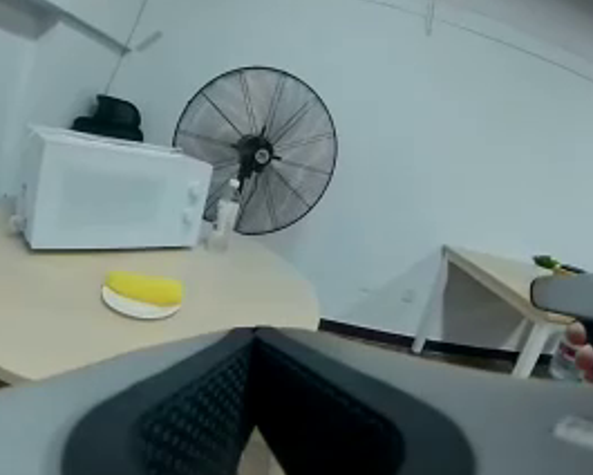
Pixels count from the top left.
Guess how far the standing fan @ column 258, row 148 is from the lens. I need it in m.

Around 1.496 m.

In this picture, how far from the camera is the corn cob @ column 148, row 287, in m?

Around 0.619 m.

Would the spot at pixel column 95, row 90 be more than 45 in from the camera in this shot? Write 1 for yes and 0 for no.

1

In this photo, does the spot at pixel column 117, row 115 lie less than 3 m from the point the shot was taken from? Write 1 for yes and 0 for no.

1

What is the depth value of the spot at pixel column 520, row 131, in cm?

Around 202.3 cm.

